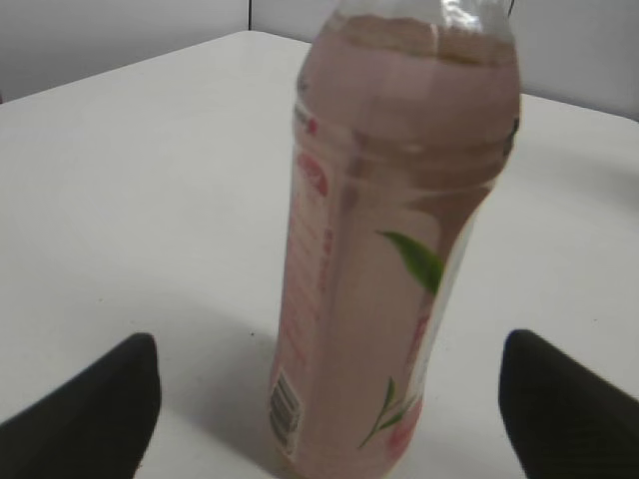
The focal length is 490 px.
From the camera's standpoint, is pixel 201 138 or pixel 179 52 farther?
pixel 179 52

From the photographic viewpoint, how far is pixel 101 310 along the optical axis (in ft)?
0.87

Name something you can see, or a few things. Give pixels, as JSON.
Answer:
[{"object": "bottle", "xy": [395, 240]}]

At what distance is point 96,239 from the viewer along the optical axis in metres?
0.31

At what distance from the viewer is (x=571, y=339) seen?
0.28 meters

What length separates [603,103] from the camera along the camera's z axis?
584 mm

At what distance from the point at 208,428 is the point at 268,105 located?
35.5cm

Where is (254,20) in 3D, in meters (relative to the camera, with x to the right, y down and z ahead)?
(-0.097, -0.299, 0.729)

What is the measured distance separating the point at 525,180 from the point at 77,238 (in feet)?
1.17

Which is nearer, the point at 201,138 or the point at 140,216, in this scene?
the point at 140,216

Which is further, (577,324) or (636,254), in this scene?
(636,254)

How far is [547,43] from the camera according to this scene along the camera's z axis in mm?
581

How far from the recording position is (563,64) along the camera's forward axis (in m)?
0.58

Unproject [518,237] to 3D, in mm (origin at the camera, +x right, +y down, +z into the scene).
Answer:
(146, 10, 361)

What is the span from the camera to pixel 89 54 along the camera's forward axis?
1.852 feet

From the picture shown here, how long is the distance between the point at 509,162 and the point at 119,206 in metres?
0.34

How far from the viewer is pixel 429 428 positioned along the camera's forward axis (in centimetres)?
23.0

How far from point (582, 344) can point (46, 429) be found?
28.5 centimetres
